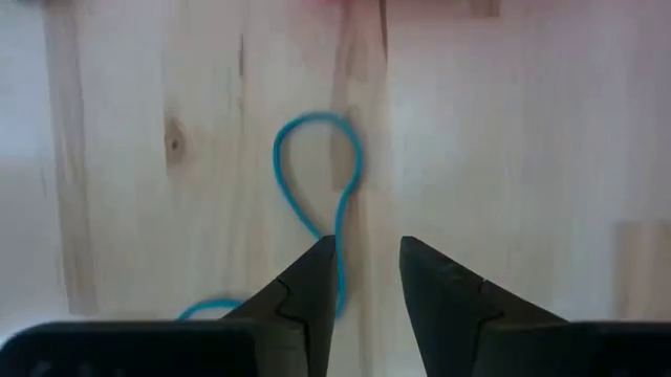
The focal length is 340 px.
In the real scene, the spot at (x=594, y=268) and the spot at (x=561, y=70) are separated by 7.9 centimetres, point to point.
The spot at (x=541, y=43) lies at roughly 12.9 centimetres from the camera.
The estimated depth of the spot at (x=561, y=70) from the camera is 13.0 centimetres.
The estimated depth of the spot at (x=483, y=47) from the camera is 13.0 centimetres.
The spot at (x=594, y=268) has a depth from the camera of 13.4 centimetres.
